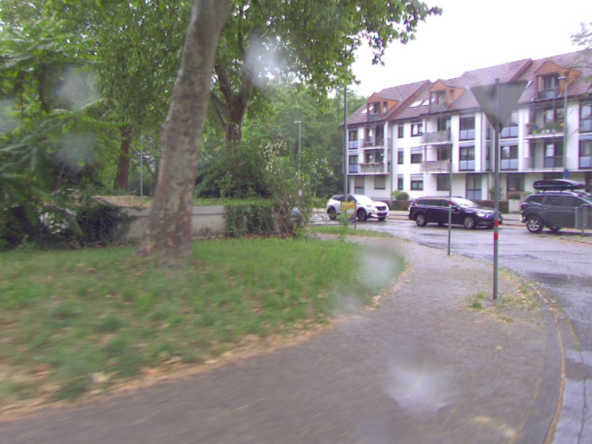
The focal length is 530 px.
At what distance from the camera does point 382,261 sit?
440 inches

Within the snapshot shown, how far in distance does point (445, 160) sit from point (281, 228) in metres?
38.0

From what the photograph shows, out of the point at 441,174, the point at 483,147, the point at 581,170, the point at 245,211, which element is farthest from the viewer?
the point at 441,174

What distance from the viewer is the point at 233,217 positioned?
14.9 m

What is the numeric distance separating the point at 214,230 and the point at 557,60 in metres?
38.7

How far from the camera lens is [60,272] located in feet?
23.1

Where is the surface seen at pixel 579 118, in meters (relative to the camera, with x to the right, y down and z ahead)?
(21.63, -7.70, 42.12)

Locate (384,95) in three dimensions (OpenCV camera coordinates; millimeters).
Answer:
(9654, -13291, 58052)

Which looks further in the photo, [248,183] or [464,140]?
[464,140]

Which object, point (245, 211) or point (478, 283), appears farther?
point (245, 211)

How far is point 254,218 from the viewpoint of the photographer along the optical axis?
15.4 m

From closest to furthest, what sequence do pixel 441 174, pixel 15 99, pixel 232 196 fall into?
pixel 15 99 < pixel 232 196 < pixel 441 174

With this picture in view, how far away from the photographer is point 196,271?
7443 millimetres

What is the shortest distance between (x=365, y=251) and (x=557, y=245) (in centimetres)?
781

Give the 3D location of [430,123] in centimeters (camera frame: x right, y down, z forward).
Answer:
(1337, -947, 5364)

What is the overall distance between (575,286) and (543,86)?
41.1 metres

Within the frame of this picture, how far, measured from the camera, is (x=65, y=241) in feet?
39.0

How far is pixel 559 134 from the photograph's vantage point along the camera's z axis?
144 ft

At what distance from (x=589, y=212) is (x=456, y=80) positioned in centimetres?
3527

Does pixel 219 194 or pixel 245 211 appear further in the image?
pixel 219 194

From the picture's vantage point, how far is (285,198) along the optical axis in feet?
51.7

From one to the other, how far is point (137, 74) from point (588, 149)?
36243 mm

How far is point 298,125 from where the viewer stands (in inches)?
2431
